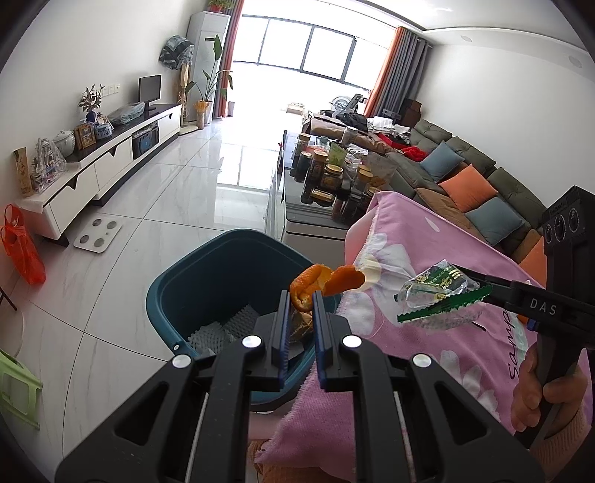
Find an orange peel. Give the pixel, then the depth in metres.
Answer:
(325, 283), 0.140 metres

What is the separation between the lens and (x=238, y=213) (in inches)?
54.86

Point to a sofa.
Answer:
(514, 193)

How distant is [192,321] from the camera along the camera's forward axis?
0.27 m

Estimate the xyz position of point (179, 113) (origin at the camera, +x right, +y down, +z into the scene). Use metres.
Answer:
(-1.338, -1.374, 1.966)

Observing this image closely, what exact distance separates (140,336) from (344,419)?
0.89m

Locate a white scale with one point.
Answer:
(99, 235)

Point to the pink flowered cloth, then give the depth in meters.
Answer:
(420, 256), 0.270 meters

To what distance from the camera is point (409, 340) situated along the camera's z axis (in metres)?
0.17

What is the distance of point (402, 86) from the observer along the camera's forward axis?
2550 mm

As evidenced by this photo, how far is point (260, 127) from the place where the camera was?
2.93m

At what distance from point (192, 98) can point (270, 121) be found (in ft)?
4.44

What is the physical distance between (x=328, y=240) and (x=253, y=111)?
3.61 meters

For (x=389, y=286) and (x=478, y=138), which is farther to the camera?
(x=478, y=138)

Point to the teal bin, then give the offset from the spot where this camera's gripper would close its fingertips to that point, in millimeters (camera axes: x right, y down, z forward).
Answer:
(193, 282), offset (-135, 20, 130)

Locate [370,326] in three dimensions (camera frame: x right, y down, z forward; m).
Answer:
(0.057, 0.073, 0.175)

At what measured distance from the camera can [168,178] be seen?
1.51 meters

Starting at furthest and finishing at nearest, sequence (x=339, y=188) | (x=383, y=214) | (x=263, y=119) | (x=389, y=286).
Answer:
1. (x=263, y=119)
2. (x=339, y=188)
3. (x=383, y=214)
4. (x=389, y=286)

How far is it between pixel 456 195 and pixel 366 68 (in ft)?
11.51

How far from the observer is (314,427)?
10.9 centimetres

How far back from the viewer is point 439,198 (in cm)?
142.5

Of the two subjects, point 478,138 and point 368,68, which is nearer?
point 478,138

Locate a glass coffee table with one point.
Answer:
(312,219)
